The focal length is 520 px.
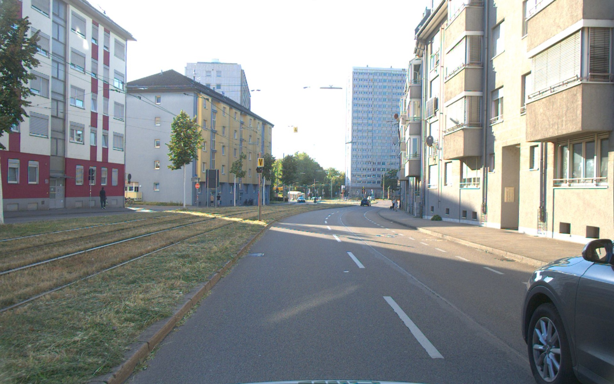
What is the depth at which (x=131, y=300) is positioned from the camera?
21.3 ft

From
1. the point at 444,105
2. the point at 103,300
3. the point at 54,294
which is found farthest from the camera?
the point at 444,105

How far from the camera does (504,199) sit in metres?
22.0

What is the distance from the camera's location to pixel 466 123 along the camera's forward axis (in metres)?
24.7

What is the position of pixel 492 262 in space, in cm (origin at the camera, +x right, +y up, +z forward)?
(416, -162, 1191)

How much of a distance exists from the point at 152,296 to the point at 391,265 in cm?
565

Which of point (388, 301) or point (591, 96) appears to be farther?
point (591, 96)

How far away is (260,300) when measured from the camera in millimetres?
7402

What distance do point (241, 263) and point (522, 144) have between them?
13597 millimetres

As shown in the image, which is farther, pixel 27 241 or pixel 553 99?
pixel 553 99

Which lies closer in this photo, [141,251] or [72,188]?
[141,251]

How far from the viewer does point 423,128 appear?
36776mm

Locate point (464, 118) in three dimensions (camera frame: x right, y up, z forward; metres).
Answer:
(7.32, 3.22, 24.73)

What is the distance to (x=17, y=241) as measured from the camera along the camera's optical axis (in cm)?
1412

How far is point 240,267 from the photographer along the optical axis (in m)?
10.6

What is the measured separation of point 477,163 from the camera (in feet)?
83.5

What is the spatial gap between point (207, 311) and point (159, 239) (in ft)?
29.4

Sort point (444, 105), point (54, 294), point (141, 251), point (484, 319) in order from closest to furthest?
point (484, 319)
point (54, 294)
point (141, 251)
point (444, 105)

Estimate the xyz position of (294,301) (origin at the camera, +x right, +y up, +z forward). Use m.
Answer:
(-0.25, -1.52, 7.33)

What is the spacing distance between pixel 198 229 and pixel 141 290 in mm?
11812

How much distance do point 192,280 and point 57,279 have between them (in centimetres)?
231

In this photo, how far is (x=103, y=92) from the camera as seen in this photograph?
45.7 metres

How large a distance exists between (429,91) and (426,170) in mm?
5141
